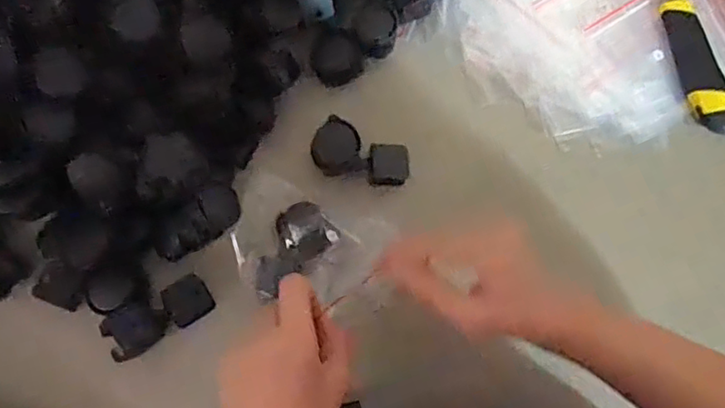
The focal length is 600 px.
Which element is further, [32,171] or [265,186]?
[265,186]

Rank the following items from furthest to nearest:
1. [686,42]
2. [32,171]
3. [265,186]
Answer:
1. [686,42]
2. [265,186]
3. [32,171]

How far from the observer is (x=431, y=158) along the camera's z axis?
56.1 centimetres

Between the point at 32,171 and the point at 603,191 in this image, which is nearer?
the point at 32,171

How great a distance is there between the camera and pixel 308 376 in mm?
406

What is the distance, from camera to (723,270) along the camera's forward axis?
0.546 m

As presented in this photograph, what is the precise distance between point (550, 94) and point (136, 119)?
37.4 centimetres

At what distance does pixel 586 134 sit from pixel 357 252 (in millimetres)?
257

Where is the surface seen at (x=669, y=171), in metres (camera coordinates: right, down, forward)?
(0.283, -0.031, 0.561)

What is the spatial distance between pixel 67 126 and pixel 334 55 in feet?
0.792

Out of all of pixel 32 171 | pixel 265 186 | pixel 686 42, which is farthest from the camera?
pixel 686 42

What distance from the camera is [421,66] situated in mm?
583

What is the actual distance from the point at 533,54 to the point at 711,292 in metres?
0.268

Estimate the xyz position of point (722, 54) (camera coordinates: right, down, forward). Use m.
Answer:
(0.348, -0.146, 0.586)

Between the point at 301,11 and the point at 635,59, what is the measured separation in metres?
0.325

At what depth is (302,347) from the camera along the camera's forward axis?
40.5 centimetres

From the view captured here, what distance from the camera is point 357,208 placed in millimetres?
516

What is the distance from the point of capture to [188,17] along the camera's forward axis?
474 mm

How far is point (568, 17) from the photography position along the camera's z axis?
0.596m

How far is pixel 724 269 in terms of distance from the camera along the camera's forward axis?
0.546 m

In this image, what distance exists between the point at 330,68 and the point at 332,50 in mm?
17

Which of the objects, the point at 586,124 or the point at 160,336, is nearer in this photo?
the point at 160,336

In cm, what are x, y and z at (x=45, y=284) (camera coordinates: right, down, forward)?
(-26.1, 6.5, 49.0)
